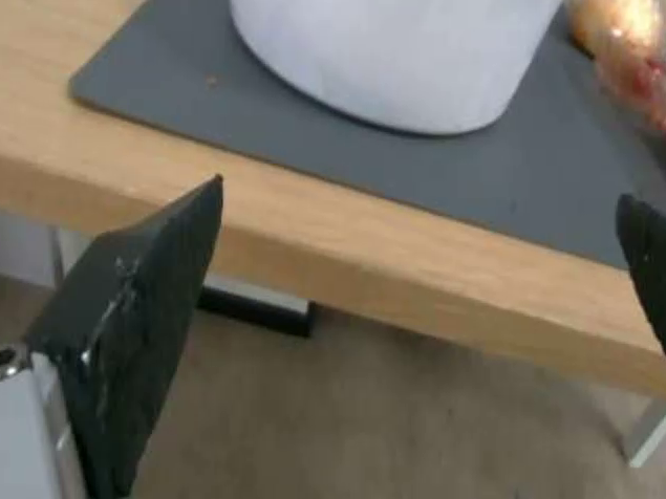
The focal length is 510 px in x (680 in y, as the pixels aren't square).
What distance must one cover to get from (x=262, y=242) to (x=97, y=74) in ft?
0.36

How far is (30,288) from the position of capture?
113.7cm

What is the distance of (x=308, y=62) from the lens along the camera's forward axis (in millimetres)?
267

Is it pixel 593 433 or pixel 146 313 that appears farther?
pixel 593 433

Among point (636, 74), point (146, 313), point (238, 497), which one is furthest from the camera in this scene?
point (238, 497)

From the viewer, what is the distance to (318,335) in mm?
1228

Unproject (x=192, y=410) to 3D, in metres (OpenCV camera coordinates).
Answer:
(-0.274, 0.236, 1.048)

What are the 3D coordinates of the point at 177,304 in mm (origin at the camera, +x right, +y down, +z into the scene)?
(-32, 8, 109)

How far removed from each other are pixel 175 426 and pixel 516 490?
0.70m

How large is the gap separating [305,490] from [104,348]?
0.96 m

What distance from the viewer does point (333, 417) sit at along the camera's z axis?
1.09 meters

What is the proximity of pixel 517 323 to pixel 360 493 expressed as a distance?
84.3 cm

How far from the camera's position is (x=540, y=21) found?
0.27 metres

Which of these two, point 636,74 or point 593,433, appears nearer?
point 636,74

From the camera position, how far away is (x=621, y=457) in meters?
1.17

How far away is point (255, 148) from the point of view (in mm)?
249

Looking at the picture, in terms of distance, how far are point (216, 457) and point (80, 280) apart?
3.174 ft

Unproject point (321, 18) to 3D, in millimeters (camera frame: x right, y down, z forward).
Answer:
(-5, -86, 250)

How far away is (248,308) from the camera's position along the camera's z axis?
3.915ft

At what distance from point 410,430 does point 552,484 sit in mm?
320

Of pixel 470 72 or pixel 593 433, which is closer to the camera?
pixel 470 72

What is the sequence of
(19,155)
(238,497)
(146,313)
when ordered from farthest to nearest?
(238,497), (19,155), (146,313)

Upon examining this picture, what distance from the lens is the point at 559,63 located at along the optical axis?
1.327 feet
